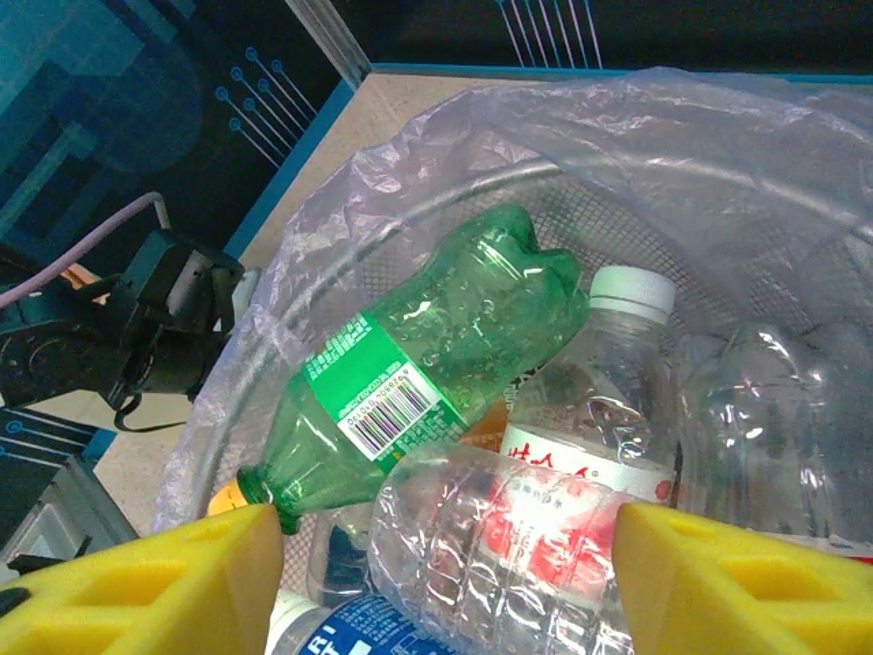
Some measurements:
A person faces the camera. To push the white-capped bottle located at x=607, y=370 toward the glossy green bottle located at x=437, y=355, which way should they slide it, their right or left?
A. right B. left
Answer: A. right
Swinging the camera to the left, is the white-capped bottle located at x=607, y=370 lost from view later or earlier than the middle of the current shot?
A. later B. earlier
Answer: B. earlier
